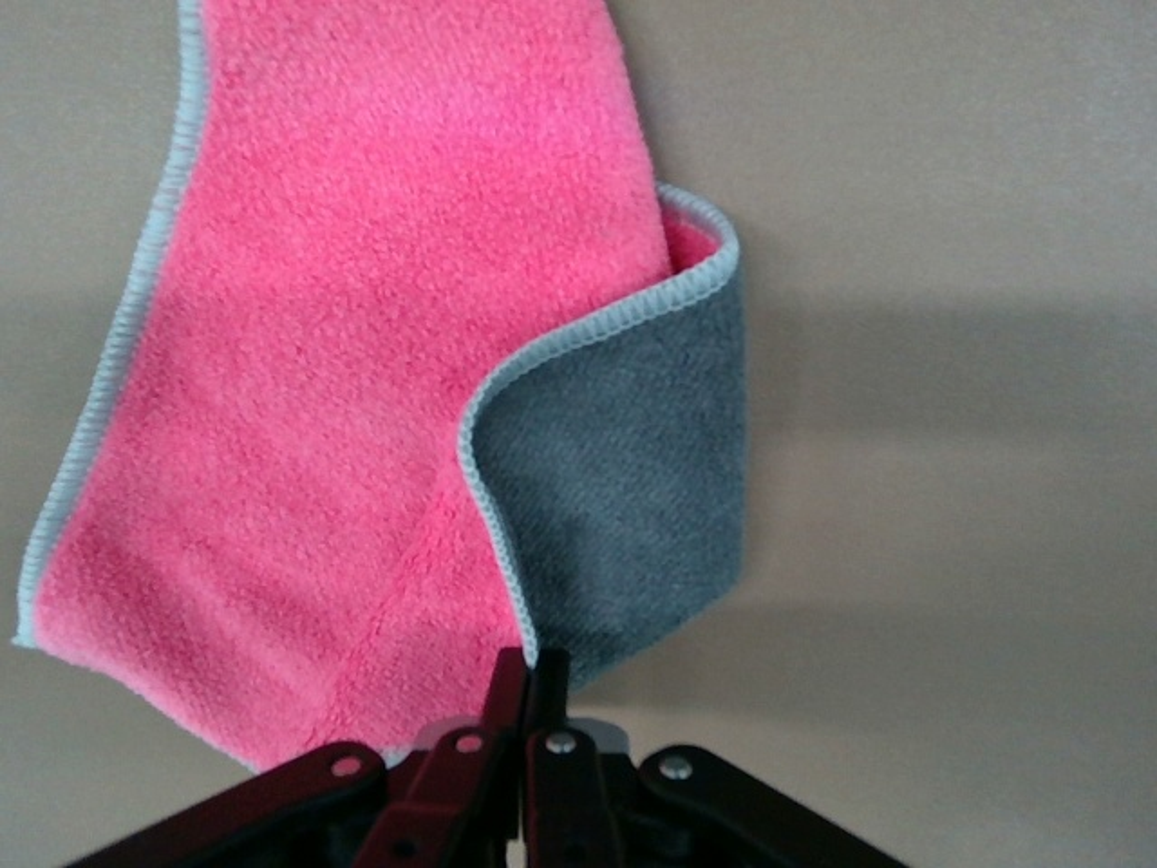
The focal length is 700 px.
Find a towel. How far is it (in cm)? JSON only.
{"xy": [380, 380], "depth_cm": 16.2}
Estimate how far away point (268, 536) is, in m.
0.180
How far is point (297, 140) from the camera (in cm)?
15.0
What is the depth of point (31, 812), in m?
0.220
